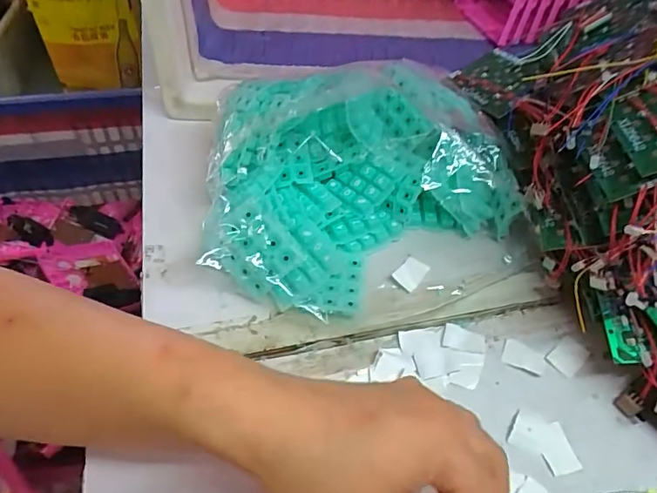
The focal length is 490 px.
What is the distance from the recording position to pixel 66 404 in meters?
0.229

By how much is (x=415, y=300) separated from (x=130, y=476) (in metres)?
0.222

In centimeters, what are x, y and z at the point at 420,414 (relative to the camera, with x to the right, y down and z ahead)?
(4.0, 7.2, 21.1)

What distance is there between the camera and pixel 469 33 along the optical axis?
61.7 centimetres

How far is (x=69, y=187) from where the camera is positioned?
1.088 metres

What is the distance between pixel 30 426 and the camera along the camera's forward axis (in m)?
0.246

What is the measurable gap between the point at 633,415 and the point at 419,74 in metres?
0.310

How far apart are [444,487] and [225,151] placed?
28.2cm

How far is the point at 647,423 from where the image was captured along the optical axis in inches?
12.77

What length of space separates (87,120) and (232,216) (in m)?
0.789

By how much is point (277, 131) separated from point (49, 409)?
24.3cm

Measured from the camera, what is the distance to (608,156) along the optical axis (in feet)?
1.066

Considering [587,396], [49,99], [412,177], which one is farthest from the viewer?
[49,99]

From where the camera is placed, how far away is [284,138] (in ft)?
1.287

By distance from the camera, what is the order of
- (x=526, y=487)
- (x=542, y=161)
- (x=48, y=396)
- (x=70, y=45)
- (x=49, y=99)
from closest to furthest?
1. (x=48, y=396)
2. (x=526, y=487)
3. (x=542, y=161)
4. (x=49, y=99)
5. (x=70, y=45)

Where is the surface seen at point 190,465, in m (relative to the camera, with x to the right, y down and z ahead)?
(-0.083, 0.132, 0.295)

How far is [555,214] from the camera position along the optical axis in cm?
35.9

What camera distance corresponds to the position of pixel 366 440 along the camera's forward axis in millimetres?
199

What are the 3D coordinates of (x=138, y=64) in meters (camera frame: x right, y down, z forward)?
(-0.599, -0.571, 1.541)

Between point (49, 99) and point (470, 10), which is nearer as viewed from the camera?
point (470, 10)

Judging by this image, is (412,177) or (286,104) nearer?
(286,104)

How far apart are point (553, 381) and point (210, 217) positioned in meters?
0.267

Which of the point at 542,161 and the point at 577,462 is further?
the point at 542,161
